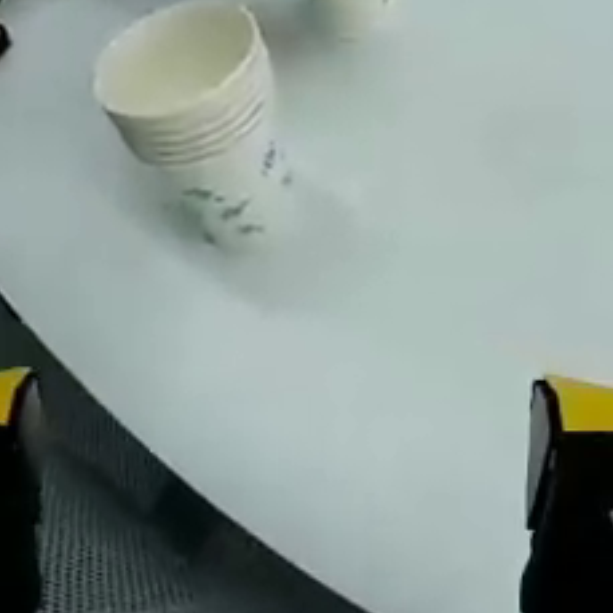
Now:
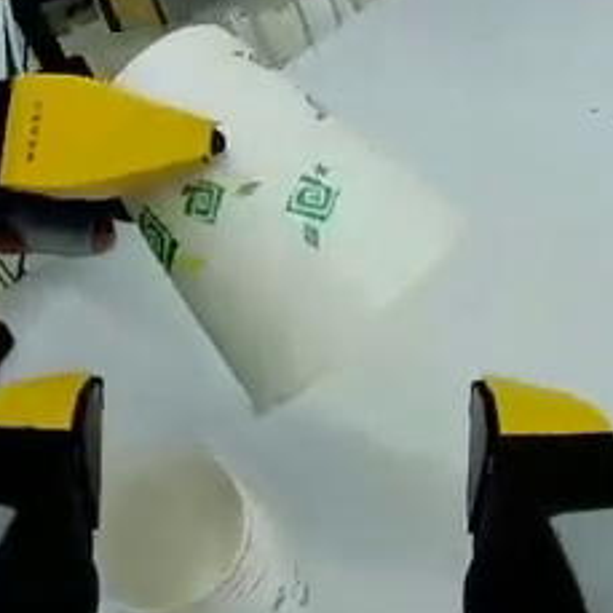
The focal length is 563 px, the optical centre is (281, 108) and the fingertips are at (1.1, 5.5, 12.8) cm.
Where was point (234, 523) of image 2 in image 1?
[241, 38]
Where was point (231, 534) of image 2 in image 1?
[237, 45]
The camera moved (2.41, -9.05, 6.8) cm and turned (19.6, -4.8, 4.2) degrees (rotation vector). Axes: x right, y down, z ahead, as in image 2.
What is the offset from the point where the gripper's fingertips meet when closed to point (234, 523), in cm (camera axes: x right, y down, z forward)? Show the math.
Same point in image 1: (241, 38)
Lens distortion: too large to triangulate
Estimated depth: about 16.8 cm
Right of the camera: about -1.8 cm
Down from the camera: about 15.5 cm
From the fingertips = (right, down, depth) - fingertips = (-1.8, 15.5, 16.8) - (1.1, 5.5, 12.8) = (-2.9, 10.0, 4.0) cm
Would the fingertips close on that exact spot? no
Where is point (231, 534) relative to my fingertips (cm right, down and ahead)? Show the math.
Same point in image 1: (237, 45)
Lens distortion: too large to triangulate
Estimated depth: about 16.4 cm
Right of the camera: about -1.9 cm
Down from the camera: about 15.7 cm
From the fingertips = (right, down, depth) - fingertips = (-1.9, 15.7, 16.4) - (1.1, 5.5, 12.8) = (-3.0, 10.2, 3.6) cm
Would the fingertips close on that exact spot? no
